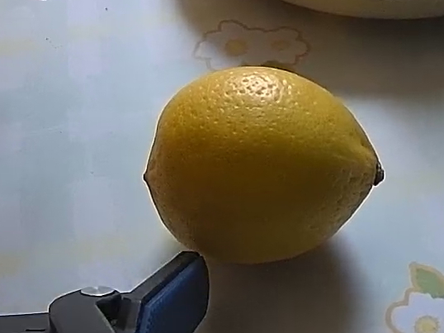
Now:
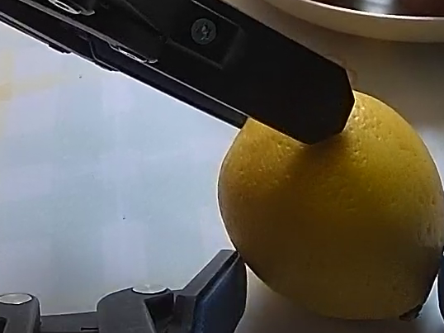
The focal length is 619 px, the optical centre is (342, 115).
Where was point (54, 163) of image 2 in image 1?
[24, 120]
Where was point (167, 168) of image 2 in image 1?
[134, 127]
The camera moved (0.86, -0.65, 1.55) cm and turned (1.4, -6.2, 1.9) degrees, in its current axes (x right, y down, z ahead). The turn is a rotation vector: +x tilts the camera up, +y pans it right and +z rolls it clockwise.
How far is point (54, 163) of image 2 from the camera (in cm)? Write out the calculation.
In image 1: (24, 120)
Lens distortion: too large to triangulate
Depth: about 21.1 cm
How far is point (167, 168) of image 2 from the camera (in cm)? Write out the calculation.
In image 1: (134, 127)
Lens distortion: too large to triangulate
Depth: about 20.9 cm
